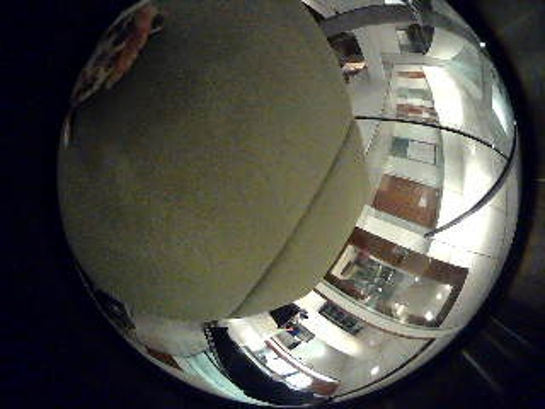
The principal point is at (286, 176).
what is distance of pixel [189, 213] to the camera
In cm, please.
Answer: approximately 11.6 centimetres
Between pixel [217, 171] and pixel [263, 271], which is further from where the shot was taken?
Answer: pixel [263, 271]
Pixel [259, 99] is how far from pixel [200, 109]? In cm, please.
Answer: approximately 7.1 centimetres
camera to pixel [212, 184] distance pls
In cm, please.
Answer: approximately 12.8 centimetres
